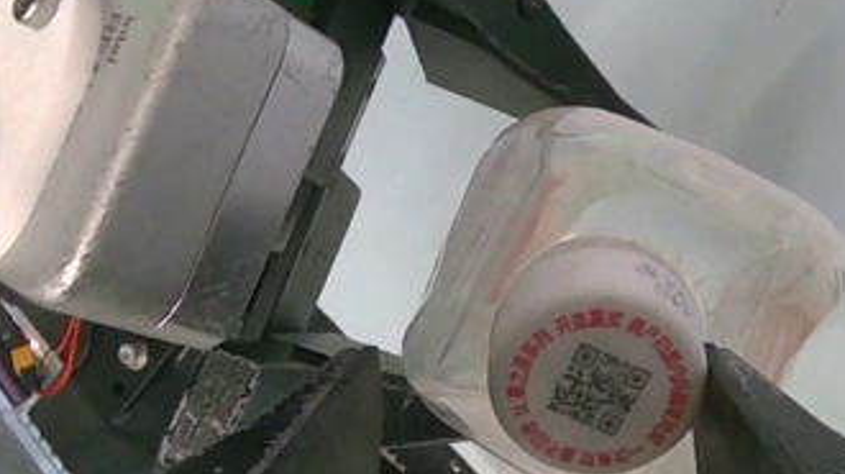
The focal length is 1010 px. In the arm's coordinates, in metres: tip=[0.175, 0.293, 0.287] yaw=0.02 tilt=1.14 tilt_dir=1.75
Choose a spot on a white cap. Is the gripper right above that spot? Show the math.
White cap: at (595, 380)
Where the gripper would land: (533, 370)
Offset right in the picture ≈ 0.011 m
Offset up in the picture ≈ -0.002 m
Picture right, in the arm's axes = (cos(yaw), sin(yaw)) = (cos(0.02), sin(0.02)) = (1.000, 0.020)
Picture up, in the arm's axes = (-sin(yaw), cos(yaw)) = (-0.020, 1.000)
Move = offset right × picture right + offset up × picture up = 0.011 × (1.000, 0.020) + (-0.002) × (-0.020, 1.000) = (0.011, -0.002) m
Goal = tip + move = (0.175, 0.293) + (0.011, -0.002) = (0.186, 0.291) m
Length of the move = √(0.011² + (-0.002)²) = 0.011 m
Lined up (within 0.02 m)? 0.011 < 0.02, so yes
